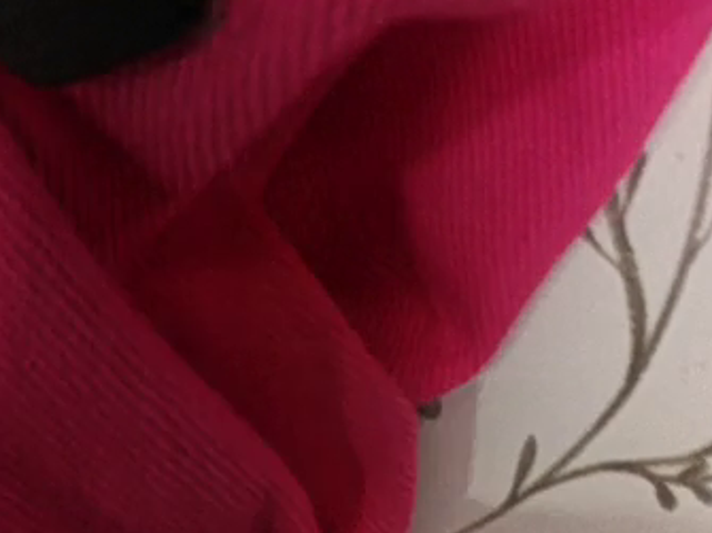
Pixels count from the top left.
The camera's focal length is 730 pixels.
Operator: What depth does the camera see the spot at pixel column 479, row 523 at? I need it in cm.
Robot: Around 10.7 centimetres.
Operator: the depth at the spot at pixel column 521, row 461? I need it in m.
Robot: It's about 0.101 metres away.
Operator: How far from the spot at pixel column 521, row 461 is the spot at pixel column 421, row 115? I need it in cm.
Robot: 5.1 centimetres or so.
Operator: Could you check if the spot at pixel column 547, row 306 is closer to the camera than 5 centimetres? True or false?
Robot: false
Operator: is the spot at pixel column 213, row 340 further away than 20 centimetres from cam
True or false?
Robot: false
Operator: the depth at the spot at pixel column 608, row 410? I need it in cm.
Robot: I'd estimate 9.3 centimetres.
